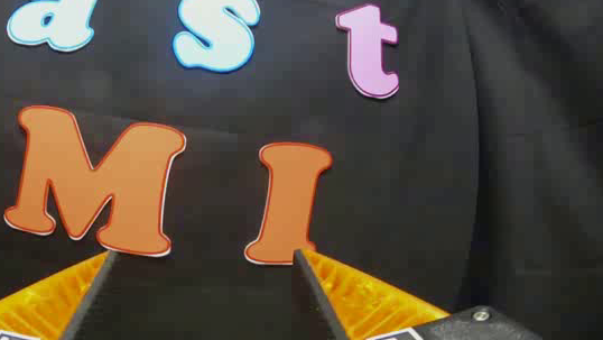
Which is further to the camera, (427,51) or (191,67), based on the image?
(427,51)

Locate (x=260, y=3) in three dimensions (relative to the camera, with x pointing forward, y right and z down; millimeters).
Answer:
(834, -88, -475)

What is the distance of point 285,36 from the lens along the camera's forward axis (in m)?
0.840

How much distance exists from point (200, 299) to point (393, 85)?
739 mm

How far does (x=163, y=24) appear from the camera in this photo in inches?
29.29

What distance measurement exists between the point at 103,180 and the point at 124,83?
24.6cm

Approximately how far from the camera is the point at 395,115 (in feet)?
2.972

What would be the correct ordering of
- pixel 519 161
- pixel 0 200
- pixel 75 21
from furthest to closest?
1. pixel 519 161
2. pixel 75 21
3. pixel 0 200

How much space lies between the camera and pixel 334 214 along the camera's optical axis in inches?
32.49

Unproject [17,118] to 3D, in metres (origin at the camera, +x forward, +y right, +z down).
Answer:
(0.619, -0.610, -0.104)

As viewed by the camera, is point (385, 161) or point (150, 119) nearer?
point (150, 119)

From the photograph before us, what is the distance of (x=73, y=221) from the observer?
646 millimetres

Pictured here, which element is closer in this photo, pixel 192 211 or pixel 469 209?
pixel 192 211

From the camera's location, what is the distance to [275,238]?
781 mm

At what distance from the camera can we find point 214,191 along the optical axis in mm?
747

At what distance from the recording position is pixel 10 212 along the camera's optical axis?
1.980ft

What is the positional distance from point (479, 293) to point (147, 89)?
1.014 m

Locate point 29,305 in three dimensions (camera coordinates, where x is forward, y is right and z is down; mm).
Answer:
(87, -80, 56)

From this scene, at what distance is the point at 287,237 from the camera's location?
31.09 inches

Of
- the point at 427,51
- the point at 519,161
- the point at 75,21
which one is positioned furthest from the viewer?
the point at 427,51

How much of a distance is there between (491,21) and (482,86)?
25.6 cm

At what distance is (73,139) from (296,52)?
0.564m

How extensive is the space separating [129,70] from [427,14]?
35.45 inches
